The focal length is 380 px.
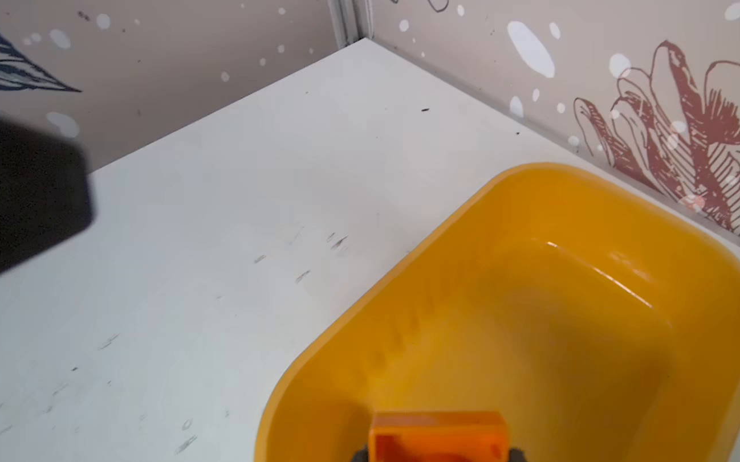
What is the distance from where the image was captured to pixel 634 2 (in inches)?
10.80

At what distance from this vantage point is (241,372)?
0.26m

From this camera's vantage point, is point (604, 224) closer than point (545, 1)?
Yes

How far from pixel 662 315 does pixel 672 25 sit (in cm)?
20.5

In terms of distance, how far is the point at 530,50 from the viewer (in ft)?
1.21

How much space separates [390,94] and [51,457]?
37.9cm

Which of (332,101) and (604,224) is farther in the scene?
(332,101)

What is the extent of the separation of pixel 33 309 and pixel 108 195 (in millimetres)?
108

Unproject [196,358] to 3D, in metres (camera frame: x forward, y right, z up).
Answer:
(0.275, -0.111, -0.079)

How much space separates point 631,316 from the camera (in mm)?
227

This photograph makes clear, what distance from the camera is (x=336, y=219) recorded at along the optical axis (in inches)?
13.00

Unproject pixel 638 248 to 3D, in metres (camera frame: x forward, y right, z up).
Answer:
(0.220, 0.173, -0.010)

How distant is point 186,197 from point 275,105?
0.14 meters

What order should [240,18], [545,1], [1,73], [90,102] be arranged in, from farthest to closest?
1. [240,18]
2. [90,102]
3. [1,73]
4. [545,1]

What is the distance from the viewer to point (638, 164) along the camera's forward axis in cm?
32.5

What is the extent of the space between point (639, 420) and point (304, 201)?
287 millimetres

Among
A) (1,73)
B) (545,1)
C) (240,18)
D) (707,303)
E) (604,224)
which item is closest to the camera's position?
(707,303)

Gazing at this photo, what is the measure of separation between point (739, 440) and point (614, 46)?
0.954 ft

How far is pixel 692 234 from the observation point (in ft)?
0.63

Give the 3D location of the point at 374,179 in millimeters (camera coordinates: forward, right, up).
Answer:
(353, 8, 43)

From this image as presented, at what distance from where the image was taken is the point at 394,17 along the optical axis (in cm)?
50.6

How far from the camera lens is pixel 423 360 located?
240 millimetres

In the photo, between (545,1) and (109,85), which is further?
(109,85)
